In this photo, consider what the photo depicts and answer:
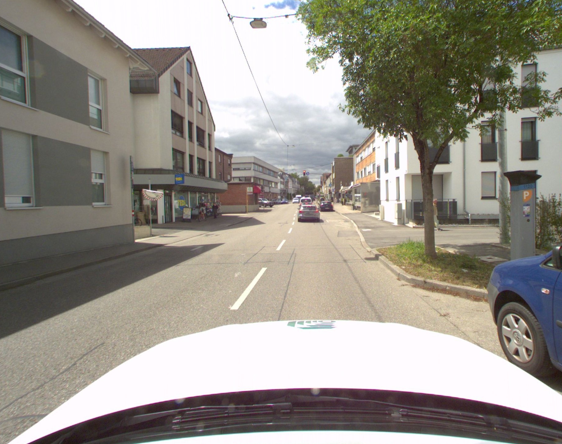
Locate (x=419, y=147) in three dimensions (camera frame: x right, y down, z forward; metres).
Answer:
(3.47, -1.85, 7.16)

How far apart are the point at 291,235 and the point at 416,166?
8975mm

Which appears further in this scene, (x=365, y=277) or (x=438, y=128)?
(x=365, y=277)

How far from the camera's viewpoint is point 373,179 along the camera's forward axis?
38851 millimetres

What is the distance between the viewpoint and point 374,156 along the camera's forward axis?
37.5 m

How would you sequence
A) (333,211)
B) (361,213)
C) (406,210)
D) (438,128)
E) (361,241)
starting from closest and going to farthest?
1. (438,128)
2. (361,241)
3. (406,210)
4. (361,213)
5. (333,211)

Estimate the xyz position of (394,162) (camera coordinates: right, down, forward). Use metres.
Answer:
(8.01, -4.12, 20.36)

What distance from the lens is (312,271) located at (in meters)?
7.11

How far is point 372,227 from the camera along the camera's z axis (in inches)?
714

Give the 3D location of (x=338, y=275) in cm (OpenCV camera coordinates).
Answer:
(125, 116, 648)

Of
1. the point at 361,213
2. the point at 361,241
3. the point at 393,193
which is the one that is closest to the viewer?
the point at 361,241

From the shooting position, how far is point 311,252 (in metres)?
9.79

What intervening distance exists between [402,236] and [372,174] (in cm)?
2767

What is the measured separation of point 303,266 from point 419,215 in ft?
39.6

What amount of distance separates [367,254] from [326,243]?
3.15 metres

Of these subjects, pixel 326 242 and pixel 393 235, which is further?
pixel 393 235

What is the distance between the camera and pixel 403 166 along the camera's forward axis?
18355 mm

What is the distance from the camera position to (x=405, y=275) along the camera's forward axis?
19.1 ft

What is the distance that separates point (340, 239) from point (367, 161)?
32872 millimetres

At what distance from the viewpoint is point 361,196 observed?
3323 centimetres

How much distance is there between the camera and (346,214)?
32827 millimetres

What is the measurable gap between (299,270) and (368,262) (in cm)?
190

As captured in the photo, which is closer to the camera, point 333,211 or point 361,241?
point 361,241
